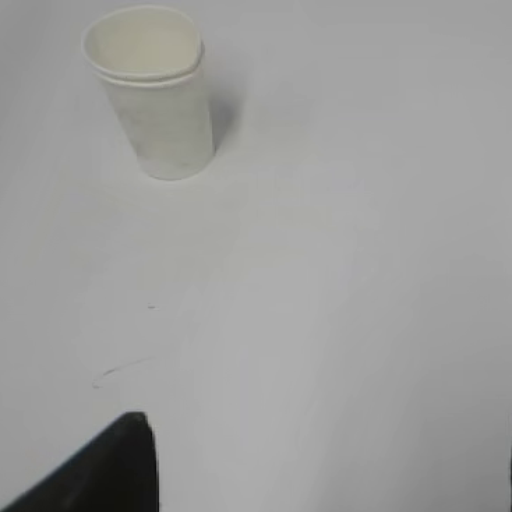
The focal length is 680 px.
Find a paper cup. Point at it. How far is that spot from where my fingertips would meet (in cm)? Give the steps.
Where the fingertips would meet: at (334, 452), depth ~ 12.1 cm
Paper cup: at (144, 49), depth ~ 44.5 cm
Forward = object depth - fingertip depth = 44.5 - 12.1 = 32.4 cm
Right of the fingertips ~ -12.6 cm
Down from the fingertips ~ -19.3 cm
Straight-line distance = sqrt(forward**2 + right**2 + down**2) = sqrt(32.4**2 + (-12.6)**2 + (-19.3)**2) = 39.8 cm
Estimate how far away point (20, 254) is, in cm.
43.1
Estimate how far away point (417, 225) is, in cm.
43.9
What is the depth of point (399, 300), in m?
0.407
